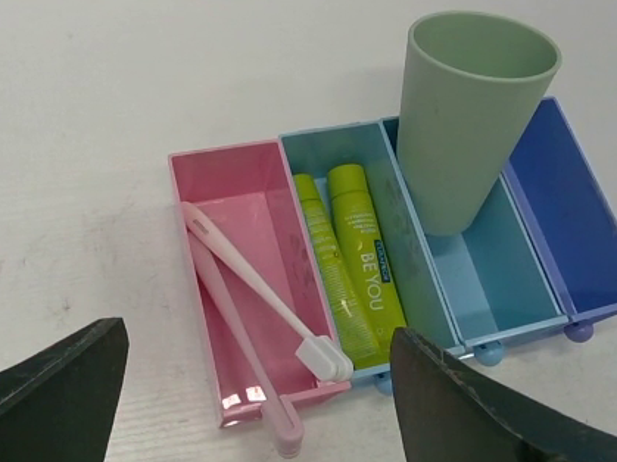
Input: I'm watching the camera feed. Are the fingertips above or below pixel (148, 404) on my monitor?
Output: above
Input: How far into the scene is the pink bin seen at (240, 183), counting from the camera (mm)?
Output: 415 millimetres
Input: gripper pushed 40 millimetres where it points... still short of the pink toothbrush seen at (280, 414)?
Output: yes
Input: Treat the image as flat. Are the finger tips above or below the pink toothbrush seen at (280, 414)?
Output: above
